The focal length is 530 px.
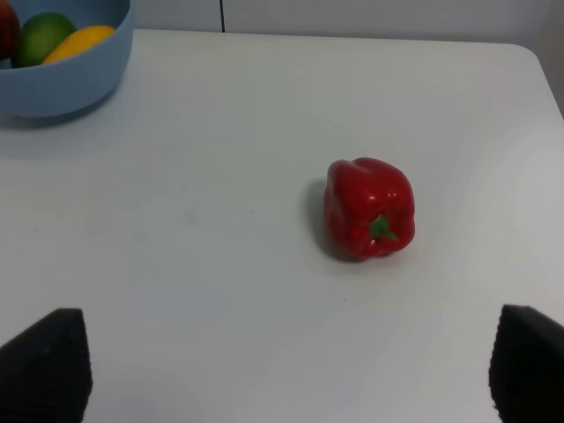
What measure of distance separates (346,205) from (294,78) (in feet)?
0.795

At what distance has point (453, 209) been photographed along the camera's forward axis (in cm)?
49.1

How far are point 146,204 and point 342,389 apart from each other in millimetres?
243

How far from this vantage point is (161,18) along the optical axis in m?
0.656

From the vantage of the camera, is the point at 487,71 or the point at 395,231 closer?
the point at 395,231

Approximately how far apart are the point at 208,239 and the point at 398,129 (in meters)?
0.237

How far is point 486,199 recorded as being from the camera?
499 millimetres

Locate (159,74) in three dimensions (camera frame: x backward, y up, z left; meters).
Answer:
(-0.618, 0.162, 0.139)

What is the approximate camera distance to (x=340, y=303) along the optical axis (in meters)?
0.430

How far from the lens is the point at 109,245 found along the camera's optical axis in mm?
465

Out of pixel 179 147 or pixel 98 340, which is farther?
pixel 179 147

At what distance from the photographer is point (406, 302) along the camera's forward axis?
43.0cm

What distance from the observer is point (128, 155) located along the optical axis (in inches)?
21.05

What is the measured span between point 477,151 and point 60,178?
412 millimetres

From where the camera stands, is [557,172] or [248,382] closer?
[248,382]

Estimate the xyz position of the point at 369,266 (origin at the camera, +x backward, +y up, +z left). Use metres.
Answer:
(-0.452, -0.044, -0.076)

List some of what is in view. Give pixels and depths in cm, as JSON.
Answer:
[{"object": "bowl", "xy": [62, 84], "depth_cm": 49.6}]

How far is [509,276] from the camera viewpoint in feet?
1.462
